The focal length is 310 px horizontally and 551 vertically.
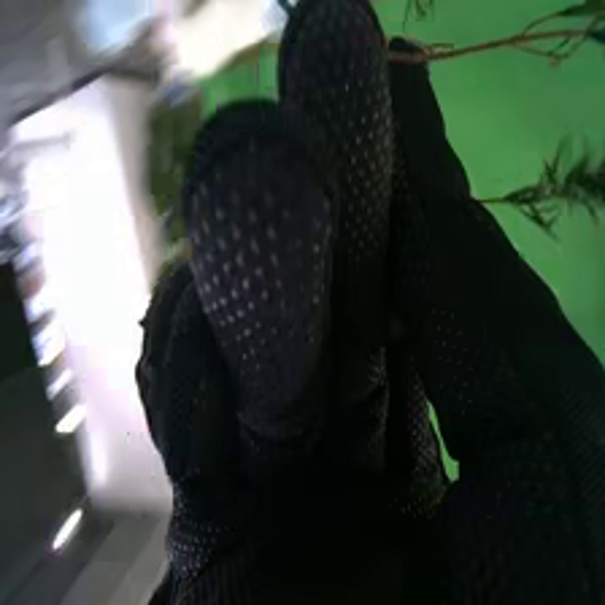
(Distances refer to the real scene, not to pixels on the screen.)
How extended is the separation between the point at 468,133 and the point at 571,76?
31.3 cm

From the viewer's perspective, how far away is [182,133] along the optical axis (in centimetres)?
283.0

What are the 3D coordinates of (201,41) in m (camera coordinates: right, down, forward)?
(-0.094, -0.131, 0.273)

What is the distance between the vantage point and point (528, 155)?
1072 millimetres

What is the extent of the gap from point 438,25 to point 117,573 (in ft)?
11.42

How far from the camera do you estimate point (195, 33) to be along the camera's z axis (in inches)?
10.61

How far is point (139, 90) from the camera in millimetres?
2872

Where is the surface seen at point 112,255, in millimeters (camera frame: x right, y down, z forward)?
(-1827, -241, 2863)

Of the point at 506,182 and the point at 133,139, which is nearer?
the point at 506,182

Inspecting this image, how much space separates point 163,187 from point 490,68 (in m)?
2.74

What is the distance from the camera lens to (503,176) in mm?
1104

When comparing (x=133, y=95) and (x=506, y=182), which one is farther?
(x=133, y=95)

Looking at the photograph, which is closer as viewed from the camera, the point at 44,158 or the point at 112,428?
the point at 44,158

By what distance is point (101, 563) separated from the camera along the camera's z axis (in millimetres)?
2913

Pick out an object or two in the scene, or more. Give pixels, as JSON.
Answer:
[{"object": "thin leafy twig", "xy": [506, 44]}]

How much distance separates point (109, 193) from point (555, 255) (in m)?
3.24

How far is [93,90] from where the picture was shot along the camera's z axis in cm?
264.8

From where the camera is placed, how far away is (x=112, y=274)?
2892 mm
